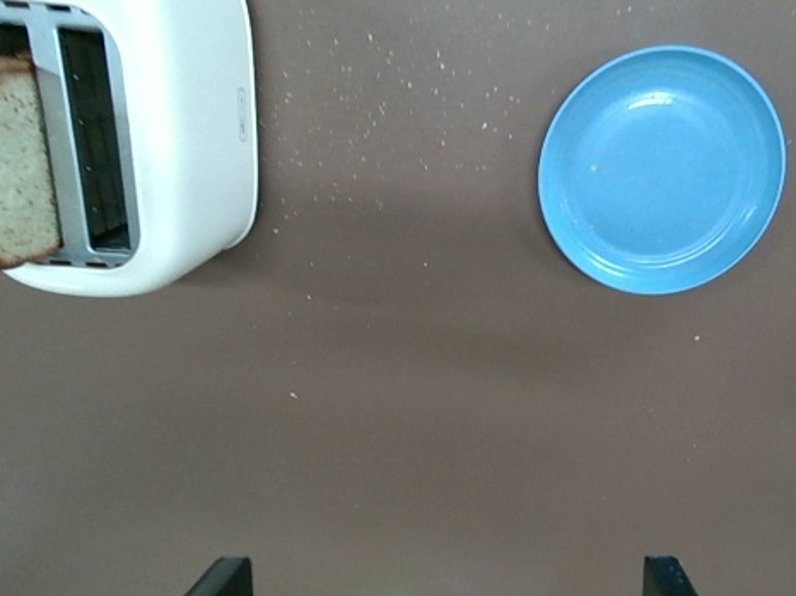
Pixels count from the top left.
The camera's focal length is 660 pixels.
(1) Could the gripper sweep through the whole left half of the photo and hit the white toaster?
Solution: yes
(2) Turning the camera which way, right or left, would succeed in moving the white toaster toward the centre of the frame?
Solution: left
